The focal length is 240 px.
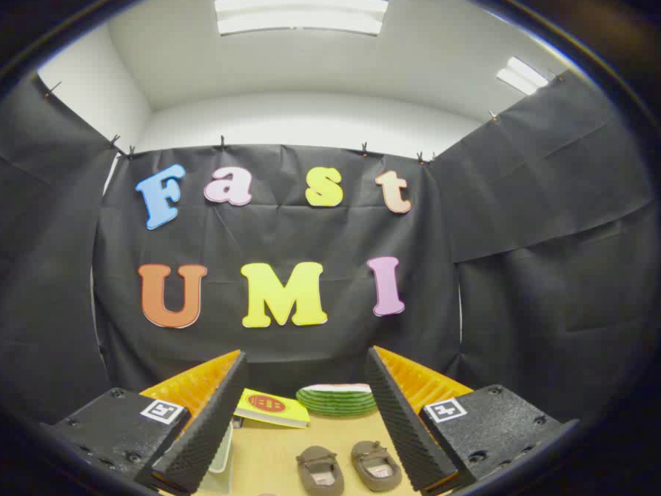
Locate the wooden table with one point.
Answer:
(269, 458)

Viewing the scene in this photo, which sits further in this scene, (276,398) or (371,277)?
(371,277)

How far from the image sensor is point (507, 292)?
85.6cm

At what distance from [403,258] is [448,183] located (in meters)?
0.635

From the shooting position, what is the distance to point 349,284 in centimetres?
108.2

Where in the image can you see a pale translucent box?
[221,455]

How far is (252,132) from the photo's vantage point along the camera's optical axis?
5.652 feet

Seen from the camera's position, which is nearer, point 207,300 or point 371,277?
point 207,300

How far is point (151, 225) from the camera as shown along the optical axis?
97.8 cm

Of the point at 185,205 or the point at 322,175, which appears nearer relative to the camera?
the point at 185,205

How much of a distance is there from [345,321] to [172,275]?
0.808 metres

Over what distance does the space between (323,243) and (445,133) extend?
1.984 meters

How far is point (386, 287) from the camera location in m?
1.103

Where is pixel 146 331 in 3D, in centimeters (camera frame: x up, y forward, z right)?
(-40.7, 76.9, -78.7)

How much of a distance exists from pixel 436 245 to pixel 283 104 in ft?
6.468

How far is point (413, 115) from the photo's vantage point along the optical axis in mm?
2047

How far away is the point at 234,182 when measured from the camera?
1.174 meters

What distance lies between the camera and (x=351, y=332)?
990 mm

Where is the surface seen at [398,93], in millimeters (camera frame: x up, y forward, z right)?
(1864, 1984, 764)
